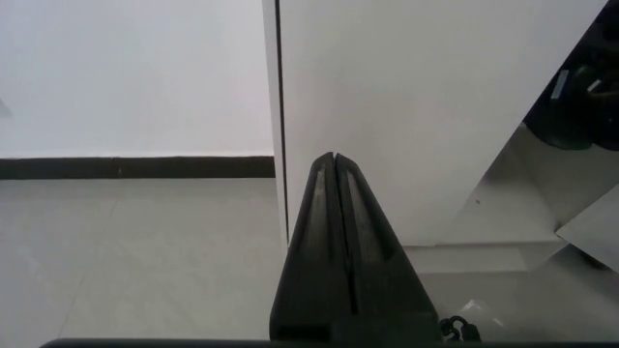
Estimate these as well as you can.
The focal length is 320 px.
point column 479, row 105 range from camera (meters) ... 0.273
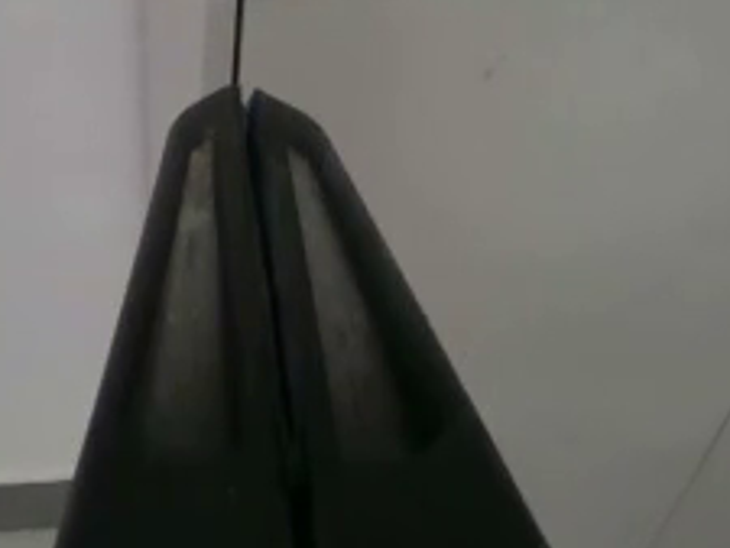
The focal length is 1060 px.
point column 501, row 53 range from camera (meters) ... 0.319
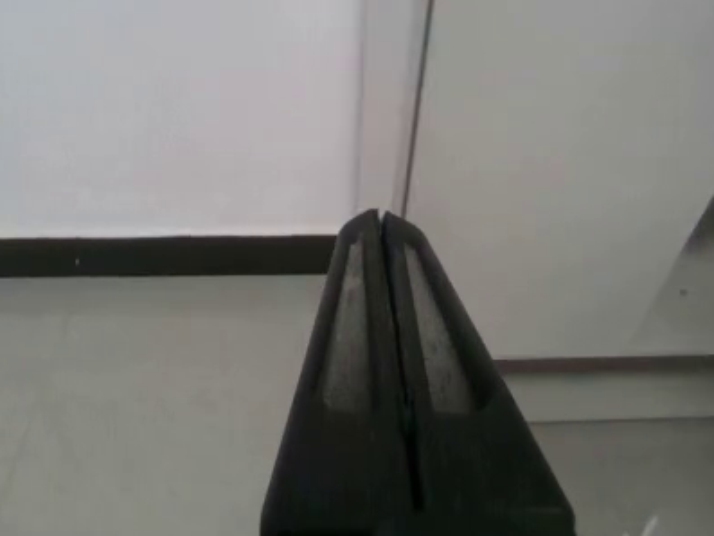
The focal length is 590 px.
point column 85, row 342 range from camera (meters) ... 0.677
